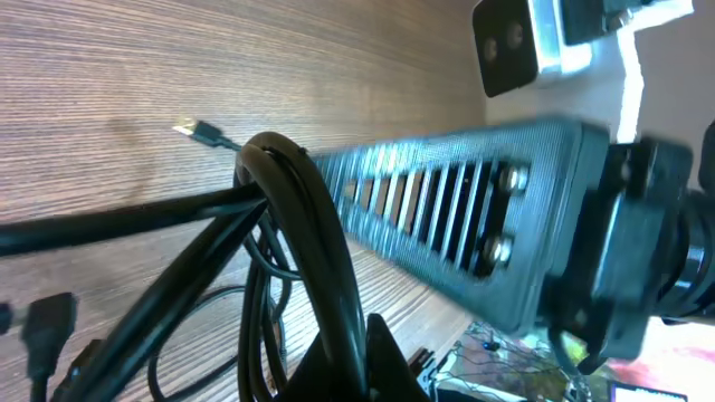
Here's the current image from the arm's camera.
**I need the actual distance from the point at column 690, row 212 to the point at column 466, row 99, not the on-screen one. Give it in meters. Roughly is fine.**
~0.68 m

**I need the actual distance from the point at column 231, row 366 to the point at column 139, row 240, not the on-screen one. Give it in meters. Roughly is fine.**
~0.15 m

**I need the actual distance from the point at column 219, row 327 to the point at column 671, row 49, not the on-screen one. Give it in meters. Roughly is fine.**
~0.85 m

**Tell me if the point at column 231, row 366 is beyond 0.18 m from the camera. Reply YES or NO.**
YES

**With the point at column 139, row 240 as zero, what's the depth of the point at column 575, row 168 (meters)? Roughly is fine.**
Something like -0.17 m.

